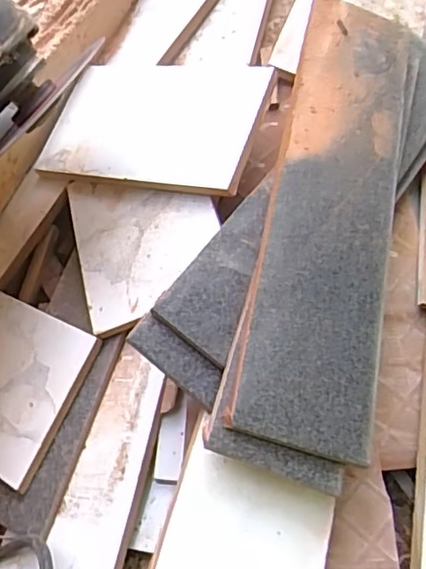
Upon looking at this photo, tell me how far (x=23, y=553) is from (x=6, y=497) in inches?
1.22

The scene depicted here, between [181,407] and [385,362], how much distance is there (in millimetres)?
123

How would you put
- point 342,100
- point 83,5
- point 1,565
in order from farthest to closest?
point 83,5 → point 342,100 → point 1,565

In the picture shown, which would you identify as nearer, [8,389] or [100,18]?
[8,389]

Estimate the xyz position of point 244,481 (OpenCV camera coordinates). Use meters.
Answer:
(0.015, 0.094, 0.276)

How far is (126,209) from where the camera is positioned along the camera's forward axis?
13.99 inches

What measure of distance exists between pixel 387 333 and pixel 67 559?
0.723ft

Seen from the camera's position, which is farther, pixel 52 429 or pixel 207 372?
pixel 52 429

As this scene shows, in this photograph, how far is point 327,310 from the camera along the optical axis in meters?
0.29

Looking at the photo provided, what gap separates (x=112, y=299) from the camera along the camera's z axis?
1.100 feet

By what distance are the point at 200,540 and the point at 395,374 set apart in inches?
5.86

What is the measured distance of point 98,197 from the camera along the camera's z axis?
0.37 m

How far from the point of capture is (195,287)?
29.0cm

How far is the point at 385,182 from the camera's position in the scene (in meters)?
0.33

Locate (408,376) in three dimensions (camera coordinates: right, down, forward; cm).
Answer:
(11.3, 5.3, 33.7)

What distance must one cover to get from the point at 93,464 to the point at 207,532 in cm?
8.4

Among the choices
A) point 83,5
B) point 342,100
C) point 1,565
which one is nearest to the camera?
point 1,565

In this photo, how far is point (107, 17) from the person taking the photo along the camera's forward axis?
40.3 centimetres

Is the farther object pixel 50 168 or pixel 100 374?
pixel 50 168

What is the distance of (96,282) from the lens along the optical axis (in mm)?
343

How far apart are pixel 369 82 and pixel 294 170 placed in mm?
92

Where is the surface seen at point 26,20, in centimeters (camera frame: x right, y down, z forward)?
(-9.1, -12.9, 27.6)

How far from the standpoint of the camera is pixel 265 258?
0.29m
